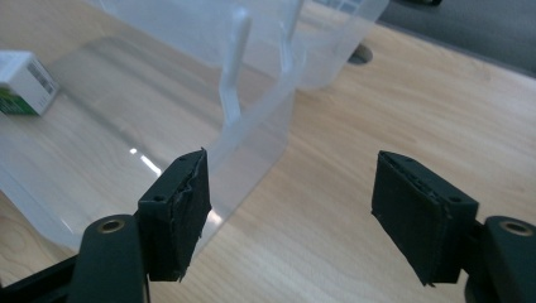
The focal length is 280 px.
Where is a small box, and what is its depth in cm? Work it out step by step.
Position in the image: (28, 86)
Edges: (29, 52), (29, 114)
Span in the image = 114 - 52 = 62 px
Real span ≈ 6.1 cm
Depth = focal length × real span / span in the image = 280 × 6.1 / 62 = 27.5 cm
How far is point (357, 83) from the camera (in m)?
0.323
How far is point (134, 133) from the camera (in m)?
0.273
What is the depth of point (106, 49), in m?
0.352
